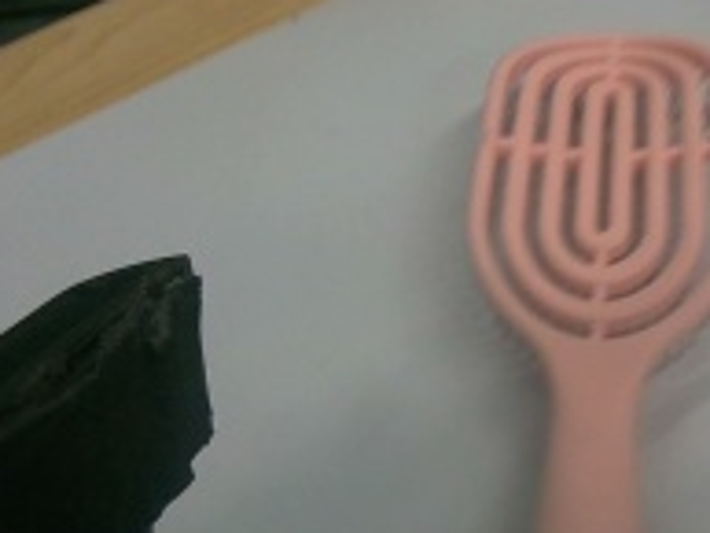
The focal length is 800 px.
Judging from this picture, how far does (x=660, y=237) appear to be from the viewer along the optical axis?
0.645 ft

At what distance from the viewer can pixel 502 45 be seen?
0.30 metres

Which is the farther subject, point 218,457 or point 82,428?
point 218,457

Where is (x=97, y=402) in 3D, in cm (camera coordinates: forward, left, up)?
(7.5, 2.2, -1.2)

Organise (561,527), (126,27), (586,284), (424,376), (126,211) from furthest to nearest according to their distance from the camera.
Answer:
(126,27) > (126,211) > (424,376) > (586,284) > (561,527)

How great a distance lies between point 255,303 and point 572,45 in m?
0.13

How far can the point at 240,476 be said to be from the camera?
9.07 inches

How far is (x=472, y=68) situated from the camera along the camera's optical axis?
29.3cm

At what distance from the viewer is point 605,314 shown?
0.19 metres

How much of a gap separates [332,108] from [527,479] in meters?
0.16

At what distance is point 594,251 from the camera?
20.2 cm

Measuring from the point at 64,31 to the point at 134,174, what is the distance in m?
0.13

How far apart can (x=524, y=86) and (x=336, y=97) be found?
0.292 feet

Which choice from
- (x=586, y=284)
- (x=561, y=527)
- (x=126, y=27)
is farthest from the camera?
(x=126, y=27)

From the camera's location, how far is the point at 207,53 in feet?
1.20

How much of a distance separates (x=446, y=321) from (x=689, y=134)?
8.9 cm

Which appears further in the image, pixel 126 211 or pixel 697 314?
pixel 126 211

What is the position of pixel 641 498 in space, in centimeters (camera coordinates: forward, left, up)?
(19.4, -7.3, -5.9)

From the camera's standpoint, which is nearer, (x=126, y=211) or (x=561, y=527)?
(x=561, y=527)

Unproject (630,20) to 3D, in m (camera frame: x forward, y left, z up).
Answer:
(0.286, -0.103, 0.093)

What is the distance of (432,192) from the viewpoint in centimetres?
26.6

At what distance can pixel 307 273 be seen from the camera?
26.2 centimetres

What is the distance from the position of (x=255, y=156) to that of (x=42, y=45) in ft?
0.52
